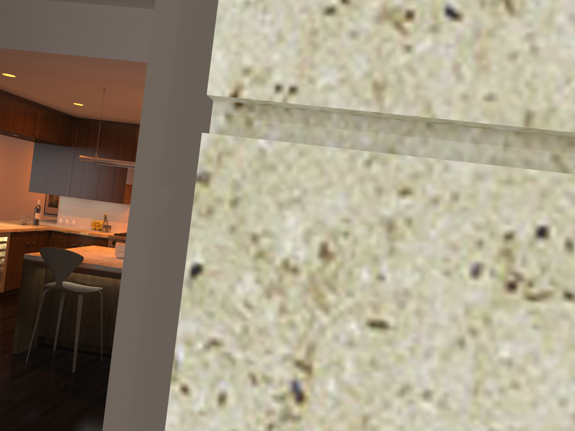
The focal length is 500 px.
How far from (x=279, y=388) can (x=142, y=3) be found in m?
4.00

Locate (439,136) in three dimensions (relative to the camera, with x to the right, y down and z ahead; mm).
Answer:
(76, -39, 250)

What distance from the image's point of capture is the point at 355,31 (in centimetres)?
24

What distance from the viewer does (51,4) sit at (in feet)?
12.8

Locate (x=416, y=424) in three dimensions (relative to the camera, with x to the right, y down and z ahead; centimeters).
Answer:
(6, 10, 24)

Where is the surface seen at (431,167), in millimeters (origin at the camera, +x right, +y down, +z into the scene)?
(68, -23, 238)

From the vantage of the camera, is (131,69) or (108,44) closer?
(108,44)

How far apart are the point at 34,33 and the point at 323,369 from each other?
445 cm

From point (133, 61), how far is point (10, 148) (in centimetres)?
961

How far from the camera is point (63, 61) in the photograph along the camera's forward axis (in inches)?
163

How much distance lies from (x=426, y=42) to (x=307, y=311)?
0.14m

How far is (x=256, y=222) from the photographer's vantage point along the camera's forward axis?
25 cm

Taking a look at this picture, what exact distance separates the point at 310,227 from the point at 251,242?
0.03m

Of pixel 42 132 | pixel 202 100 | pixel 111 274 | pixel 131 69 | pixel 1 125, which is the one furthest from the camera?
pixel 42 132

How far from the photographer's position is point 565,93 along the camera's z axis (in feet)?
0.76

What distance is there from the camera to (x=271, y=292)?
25 centimetres

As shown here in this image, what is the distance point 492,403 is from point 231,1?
23 centimetres

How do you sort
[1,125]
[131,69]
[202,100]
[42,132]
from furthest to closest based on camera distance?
[42,132] → [1,125] → [131,69] → [202,100]

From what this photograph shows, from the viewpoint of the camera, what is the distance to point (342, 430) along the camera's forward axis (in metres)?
0.24

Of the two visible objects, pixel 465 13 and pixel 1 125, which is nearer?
pixel 465 13

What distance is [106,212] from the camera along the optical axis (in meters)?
7.87

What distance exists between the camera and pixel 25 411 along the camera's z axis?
3468mm

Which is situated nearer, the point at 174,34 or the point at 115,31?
the point at 174,34
